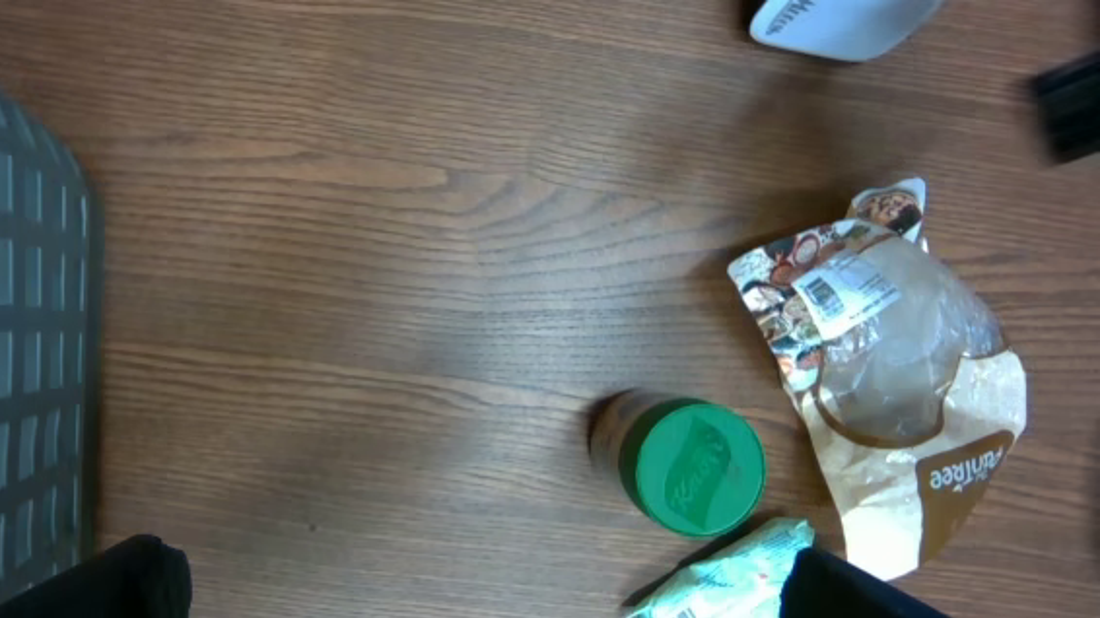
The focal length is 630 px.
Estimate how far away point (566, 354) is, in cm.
38.0
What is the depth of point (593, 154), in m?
0.379
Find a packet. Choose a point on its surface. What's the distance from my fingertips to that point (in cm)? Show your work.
Where the fingertips would meet: at (475, 575), depth ≈ 9.5 cm
Packet: at (902, 377), depth ≈ 35.8 cm
Forward = object depth - fingertip depth = 35.8 - 9.5 = 26.3 cm
Right of the fingertips ≈ 24.2 cm
Down from the fingertips ≈ -1.9 cm
Distance = √(forward² + right² + down²) = √(26.3² + 24.2² + (-1.9)²) = 35.8 cm
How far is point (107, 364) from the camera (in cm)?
35.8
